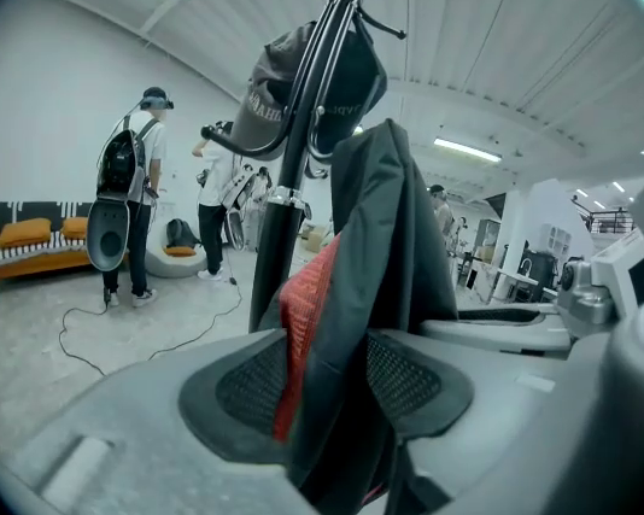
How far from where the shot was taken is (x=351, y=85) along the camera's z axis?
0.184m

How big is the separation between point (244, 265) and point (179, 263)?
979 millimetres

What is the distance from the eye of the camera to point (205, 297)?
1.590 metres

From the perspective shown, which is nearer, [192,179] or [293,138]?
[293,138]

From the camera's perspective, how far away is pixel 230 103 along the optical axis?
2.365 metres

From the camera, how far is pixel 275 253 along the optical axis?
0.775 feet

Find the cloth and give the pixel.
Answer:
(367,250)

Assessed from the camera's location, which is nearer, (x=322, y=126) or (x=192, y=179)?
(x=322, y=126)

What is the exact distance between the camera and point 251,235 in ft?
10.927

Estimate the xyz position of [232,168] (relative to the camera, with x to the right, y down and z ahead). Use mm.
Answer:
(-896, -867, 1576)

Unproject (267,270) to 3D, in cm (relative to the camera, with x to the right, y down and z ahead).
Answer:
(-7.4, 1.8, 24.1)

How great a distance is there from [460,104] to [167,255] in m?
3.836

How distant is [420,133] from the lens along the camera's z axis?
2653 mm

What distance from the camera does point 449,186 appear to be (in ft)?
12.741

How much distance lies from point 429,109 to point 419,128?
60.9cm

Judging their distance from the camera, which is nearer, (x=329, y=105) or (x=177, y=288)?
(x=329, y=105)

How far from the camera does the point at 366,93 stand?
0.602ft

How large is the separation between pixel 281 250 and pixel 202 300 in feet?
5.595
